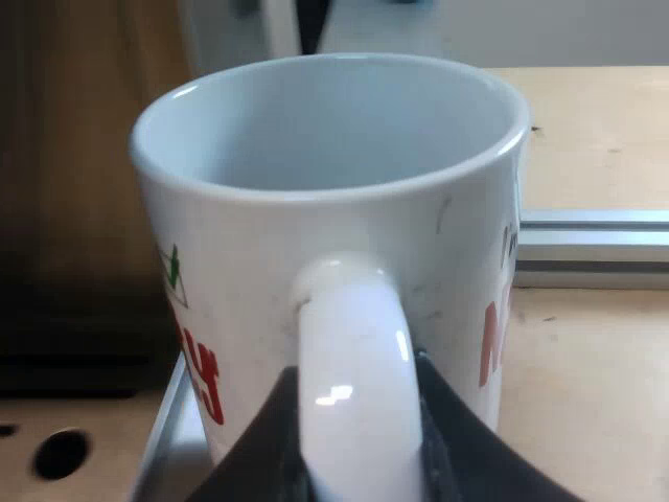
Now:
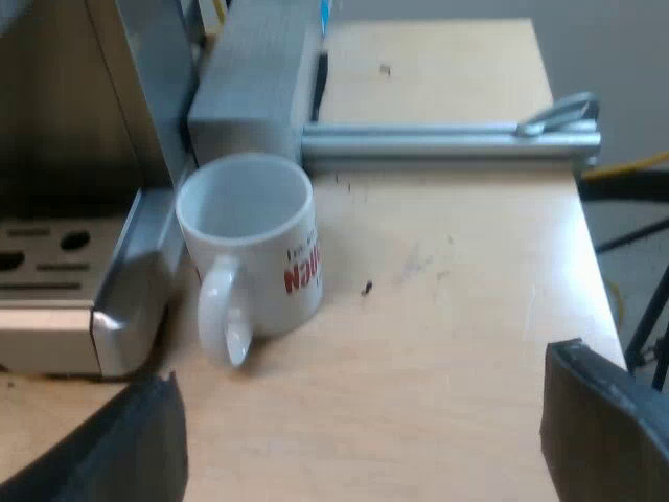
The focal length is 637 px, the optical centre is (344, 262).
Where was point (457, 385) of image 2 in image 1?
out of view
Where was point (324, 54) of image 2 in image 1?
hidden
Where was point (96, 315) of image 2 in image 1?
out of view
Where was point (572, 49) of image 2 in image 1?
out of view
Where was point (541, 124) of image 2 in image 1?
out of view
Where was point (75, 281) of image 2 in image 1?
out of view
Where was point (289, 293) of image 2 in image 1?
out of view
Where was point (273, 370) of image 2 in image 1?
out of view
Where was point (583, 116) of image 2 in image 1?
out of view
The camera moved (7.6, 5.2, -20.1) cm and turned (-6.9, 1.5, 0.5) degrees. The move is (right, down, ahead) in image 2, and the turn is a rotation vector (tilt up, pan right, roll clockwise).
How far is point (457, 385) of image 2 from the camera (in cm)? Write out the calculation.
In image 1: out of view, so can't triangulate
Estimated depth ≈ 39.9 cm
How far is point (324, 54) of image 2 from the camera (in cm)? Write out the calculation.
In image 1: hidden, so can't triangulate
Estimated depth ≈ 68.4 cm
